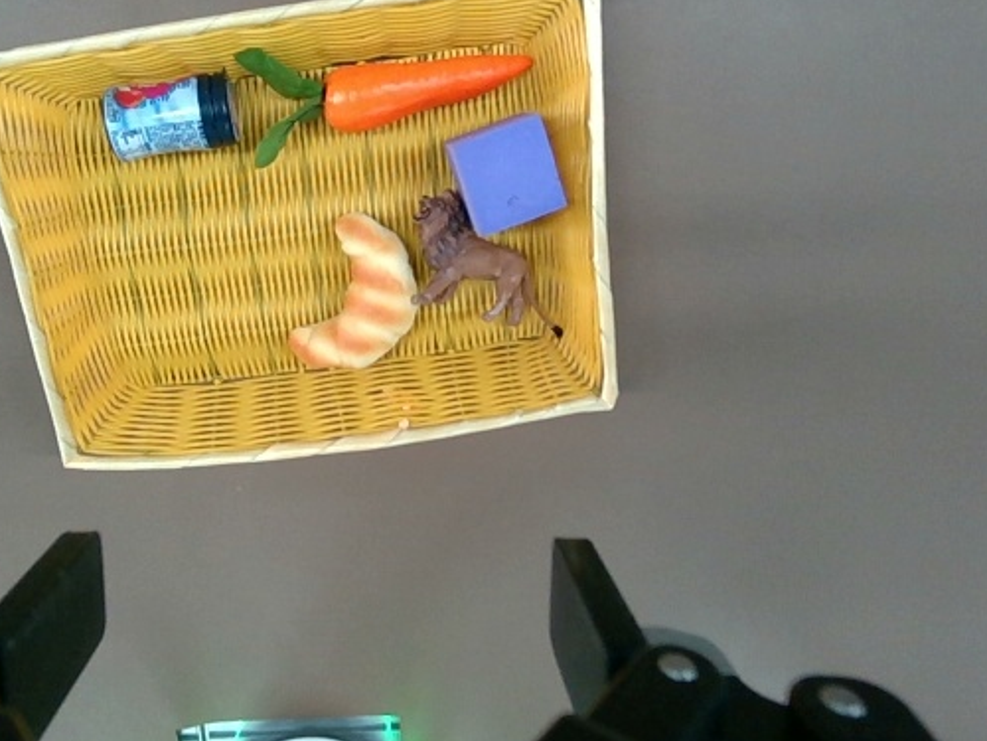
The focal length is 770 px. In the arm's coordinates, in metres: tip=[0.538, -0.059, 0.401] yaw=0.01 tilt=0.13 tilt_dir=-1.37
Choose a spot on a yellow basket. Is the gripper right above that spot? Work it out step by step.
Yellow basket: pixel (168, 271)
Where the gripper would land: (351, 231)
Error right in the picture: about -0.133 m
Error up in the picture: about -0.032 m
Picture right, in the arm's axes = (cos(yaw), sin(yaw)) = (cos(0.01), sin(0.01)) = (1.000, 0.010)
Picture up, in the arm's axes = (-sin(yaw), cos(yaw)) = (-0.010, 1.000)
Move = error right * picture right + error up * picture up = -0.133 * (1.000, 0.010) + (-0.032) * (-0.010, 1.000) = (-0.133, -0.033) m
New position = tip + move = (0.538, -0.059) + (-0.133, -0.033) = (0.405, -0.092) m
Distance to move = sqrt((-0.133)^2 + (-0.033)^2) = 0.137 m
Lined up (within 0.02 m)? 0.137 >= 0.02, so no
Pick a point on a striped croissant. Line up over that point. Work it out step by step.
Striped croissant: pixel (378, 313)
Where the gripper would land: (351, 231)
Error right in the picture: about 0.017 m
Error up in the picture: about -0.054 m
Picture right, in the arm's axes = (cos(yaw), sin(yaw)) = (cos(0.01), sin(0.01)) = (1.000, 0.010)
Picture up, in the arm's axes = (-sin(yaw), cos(yaw)) = (-0.010, 1.000)
Move = error right * picture right + error up * picture up = 0.017 * (1.000, 0.010) + (-0.054) * (-0.010, 1.000) = (0.018, -0.054) m
New position = tip + move = (0.538, -0.059) + (0.018, -0.054) = (0.556, -0.113) m
Distance to move = sqrt(0.018^2 + (-0.054)^2) = 0.057 m
Lined up to begin with (within 0.02 m)? 0.057 >= 0.02, so no
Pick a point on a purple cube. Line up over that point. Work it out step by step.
Purple cube: pixel (502, 163)
Where the gripper would land: (351, 231)
Error right in the picture: about 0.096 m
Error up in the picture: about 0.050 m
Picture right, in the arm's axes = (cos(yaw), sin(yaw)) = (cos(0.01), sin(0.01)) = (1.000, 0.010)
Picture up, in the arm's axes = (-sin(yaw), cos(yaw)) = (-0.010, 1.000)
Move = error right * picture right + error up * picture up = 0.096 * (1.000, 0.010) + 0.050 * (-0.010, 1.000) = (0.096, 0.051) m
New position = tip + move = (0.538, -0.059) + (0.096, 0.051) = (0.634, -0.008) m
Distance to move = sqrt(0.096^2 + 0.051^2) = 0.109 m
Lined up to begin with (within 0.02 m)? 0.109 >= 0.02, so no
